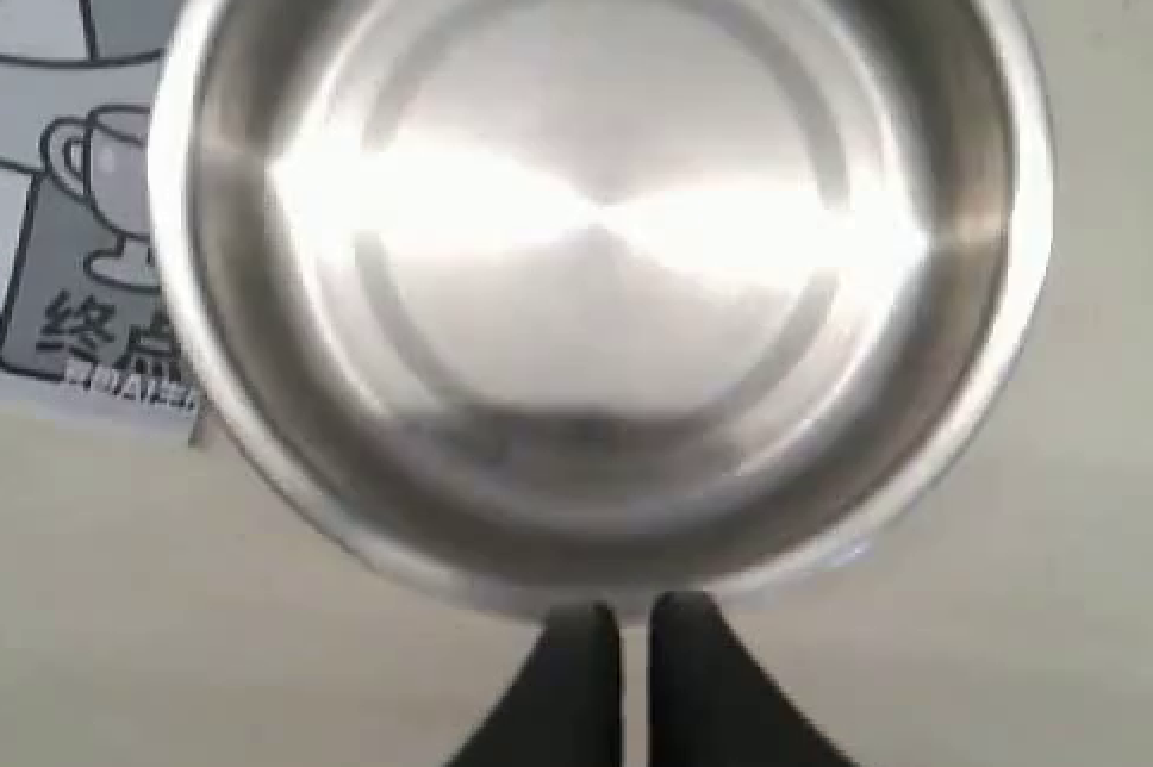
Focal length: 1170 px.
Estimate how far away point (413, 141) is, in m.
0.274
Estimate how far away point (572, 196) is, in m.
0.275
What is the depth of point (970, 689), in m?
0.282
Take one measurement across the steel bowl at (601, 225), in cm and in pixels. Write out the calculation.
Actual span: about 17.5 cm
Opposite edges: (156, 250), (1049, 250)
Apparent span = 1049 - 156 = 893 px
